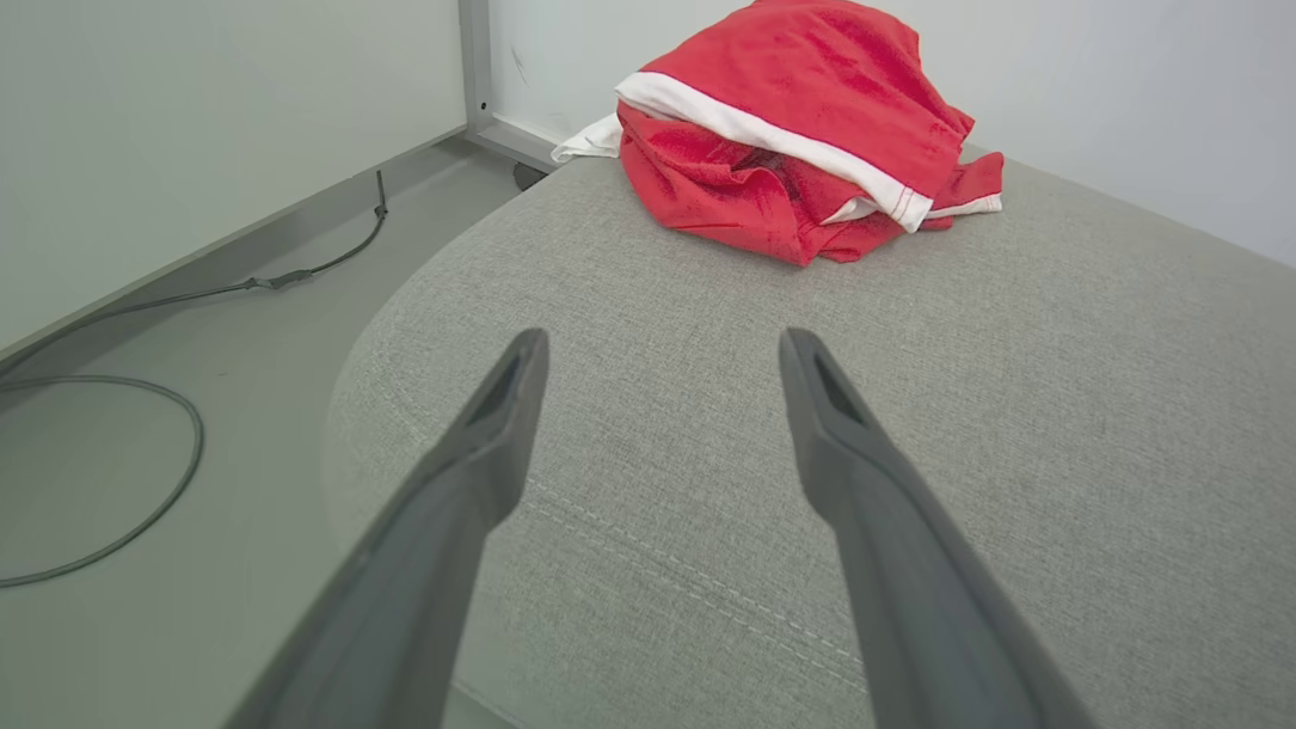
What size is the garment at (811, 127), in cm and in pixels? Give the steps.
Real size: about 19.9 cm
Endpoints: (635, 189), (931, 86)
Apparent size = sqrt((931 - 635)^2 + (189 - 86)^2) = 313 px
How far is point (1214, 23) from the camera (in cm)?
51.5
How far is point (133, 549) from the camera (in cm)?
47.9
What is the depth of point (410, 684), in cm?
6.0
